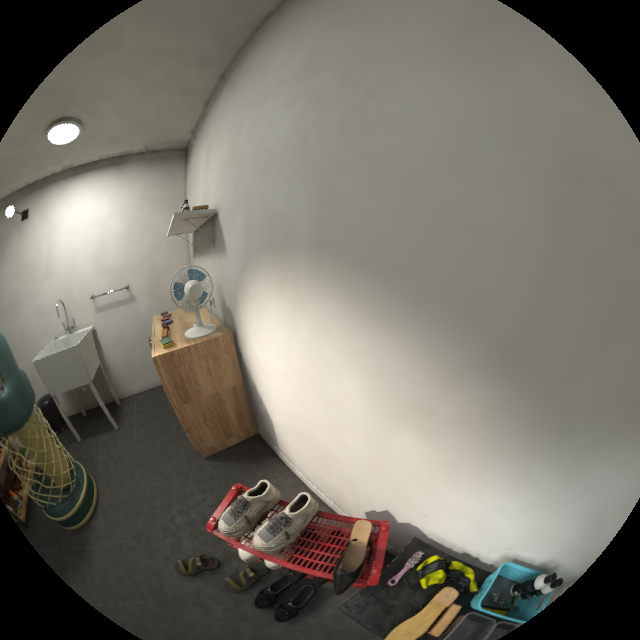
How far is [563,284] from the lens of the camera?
155 mm

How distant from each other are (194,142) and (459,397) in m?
2.39

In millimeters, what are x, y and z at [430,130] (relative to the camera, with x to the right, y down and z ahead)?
(173, -296, 223)

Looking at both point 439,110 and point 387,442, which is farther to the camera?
point 387,442

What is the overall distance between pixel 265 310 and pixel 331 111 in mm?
665

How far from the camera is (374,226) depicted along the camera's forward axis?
36.7 centimetres

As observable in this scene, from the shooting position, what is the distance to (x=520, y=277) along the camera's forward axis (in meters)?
0.20

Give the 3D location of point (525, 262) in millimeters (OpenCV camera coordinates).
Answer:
(271, -76, 194)

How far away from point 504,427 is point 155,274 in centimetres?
251.0

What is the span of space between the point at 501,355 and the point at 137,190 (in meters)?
2.65

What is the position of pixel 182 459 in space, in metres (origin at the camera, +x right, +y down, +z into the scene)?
(-0.967, 0.981, 1.120)

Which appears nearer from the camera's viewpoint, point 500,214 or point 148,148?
point 500,214

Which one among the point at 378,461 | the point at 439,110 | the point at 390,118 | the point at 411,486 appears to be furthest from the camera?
the point at 378,461

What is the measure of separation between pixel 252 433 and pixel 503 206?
172.9 cm

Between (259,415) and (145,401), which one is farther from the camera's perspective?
(145,401)

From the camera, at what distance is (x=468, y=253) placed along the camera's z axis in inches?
10.11

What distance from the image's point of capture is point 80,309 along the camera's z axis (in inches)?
47.61

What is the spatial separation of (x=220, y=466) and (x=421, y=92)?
5.997 feet

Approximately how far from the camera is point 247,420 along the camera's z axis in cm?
136.3

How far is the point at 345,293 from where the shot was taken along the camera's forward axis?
0.47 m

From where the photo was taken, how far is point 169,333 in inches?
46.66

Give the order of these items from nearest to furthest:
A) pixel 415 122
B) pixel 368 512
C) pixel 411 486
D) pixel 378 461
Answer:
1. pixel 415 122
2. pixel 411 486
3. pixel 378 461
4. pixel 368 512

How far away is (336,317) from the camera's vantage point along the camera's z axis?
0.51 meters
